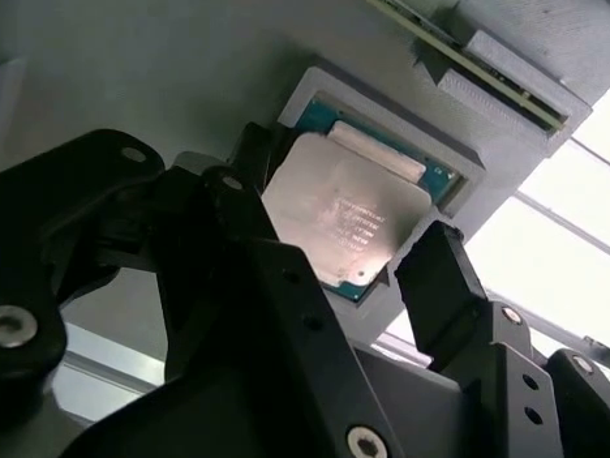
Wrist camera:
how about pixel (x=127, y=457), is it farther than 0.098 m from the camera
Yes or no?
no
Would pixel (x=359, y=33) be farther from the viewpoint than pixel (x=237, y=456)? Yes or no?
yes
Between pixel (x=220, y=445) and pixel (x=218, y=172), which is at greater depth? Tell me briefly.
Ranking pixel (x=220, y=445) and pixel (x=218, y=172) by depth, the farther comes out as pixel (x=218, y=172).
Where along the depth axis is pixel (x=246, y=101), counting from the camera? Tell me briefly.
The distance between the lens and pixel (x=246, y=101) is 0.146 m.
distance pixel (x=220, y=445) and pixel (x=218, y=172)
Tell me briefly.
From pixel (x=220, y=445) to pixel (x=218, y=172) it is 0.066 m.
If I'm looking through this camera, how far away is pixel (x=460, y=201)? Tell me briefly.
Pixel (x=460, y=201) lies at roughly 0.147 m from the camera.
